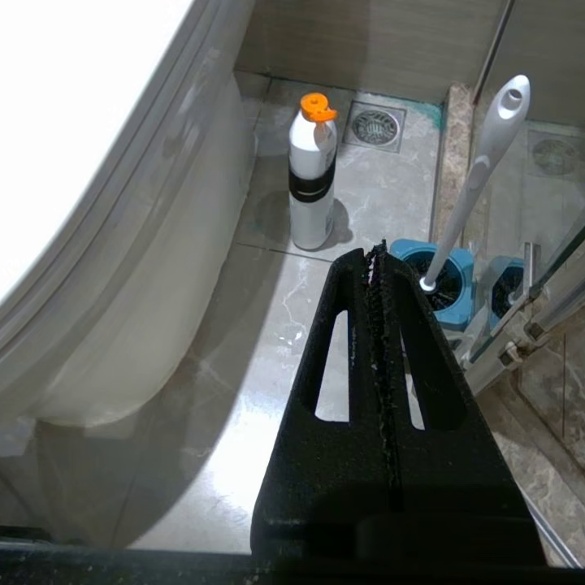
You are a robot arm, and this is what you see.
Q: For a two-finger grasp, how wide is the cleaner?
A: 5.6 centimetres
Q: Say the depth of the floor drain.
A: 88.4 centimetres
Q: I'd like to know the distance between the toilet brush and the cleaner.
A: 25.7 centimetres
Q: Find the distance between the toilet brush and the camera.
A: 42.1 centimetres
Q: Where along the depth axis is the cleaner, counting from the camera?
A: 63.5 centimetres
